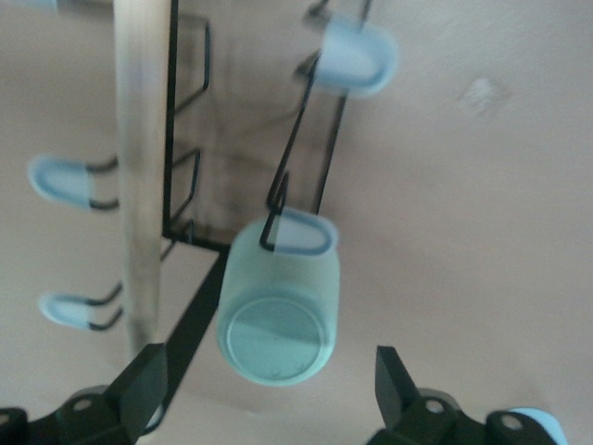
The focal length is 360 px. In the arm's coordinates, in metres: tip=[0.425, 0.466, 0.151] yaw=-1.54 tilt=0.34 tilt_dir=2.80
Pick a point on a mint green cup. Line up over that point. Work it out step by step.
Mint green cup: pixel (278, 311)
Where the gripper would land: (281, 326)
Offset right in the image ≈ -0.002 m
Offset up in the image ≈ 0.009 m
Image right, in the arm's axes = (cos(yaw), sin(yaw)) = (cos(-1.54), sin(-1.54)) = (0.031, -1.000)
Image up, in the arm's axes = (-sin(yaw), cos(yaw)) = (1.000, 0.031)
Move = offset right · image right + offset up · image up = -0.002 · (0.031, -1.000) + 0.009 · (1.000, 0.031) = (0.009, 0.002) m
Target = tip + move = (0.425, 0.466) + (0.009, 0.002) = (0.434, 0.468) m
Length of the move = √(0.009² + 0.002²) = 0.009 m
Lined up to begin with (within 0.02 m)? 0.009 < 0.02, so yes
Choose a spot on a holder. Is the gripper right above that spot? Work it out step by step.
Holder: pixel (185, 199)
Where the gripper would land: (281, 326)
Offset right in the image ≈ -0.106 m
Offset up in the image ≈ 0.012 m
Image right, in the arm's axes = (cos(yaw), sin(yaw)) = (cos(-1.54), sin(-1.54)) = (0.031, -1.000)
Image up, in the arm's axes = (-sin(yaw), cos(yaw)) = (1.000, 0.031)
Move = offset right · image right + offset up · image up = -0.106 · (0.031, -1.000) + 0.012 · (1.000, 0.031) = (0.009, 0.106) m
Target = tip + move = (0.425, 0.466) + (0.009, 0.106) = (0.434, 0.572) m
Length of the move = √(0.009² + 0.106²) = 0.106 m
Lined up (within 0.02 m)? 0.106 ≥ 0.02, so no
